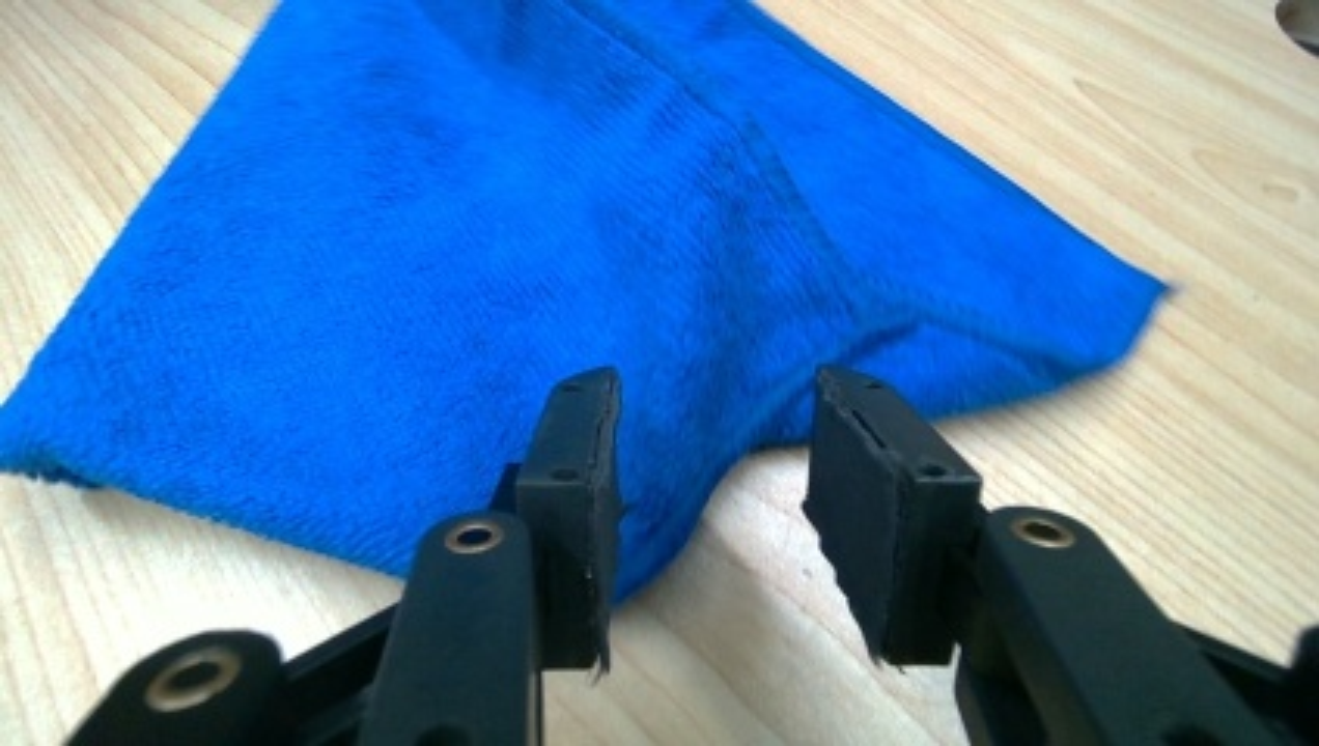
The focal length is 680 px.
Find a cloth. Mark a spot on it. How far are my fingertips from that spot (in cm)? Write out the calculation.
Where the fingertips would meet: pixel (711, 412), depth ≈ 11.2 cm
Cloth: pixel (545, 234), depth ≈ 15.8 cm
Forward = object depth - fingertip depth = 15.8 - 11.2 = 4.6 cm
Right of the fingertips ≈ -3.5 cm
Down from the fingertips ≈ -3.9 cm
Distance = √(forward² + right² + down²) = √(4.6² + (-3.5)² + (-3.9)²) = 7.0 cm
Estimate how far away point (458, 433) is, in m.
0.117
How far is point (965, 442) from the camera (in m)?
0.139
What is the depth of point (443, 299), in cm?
14.0
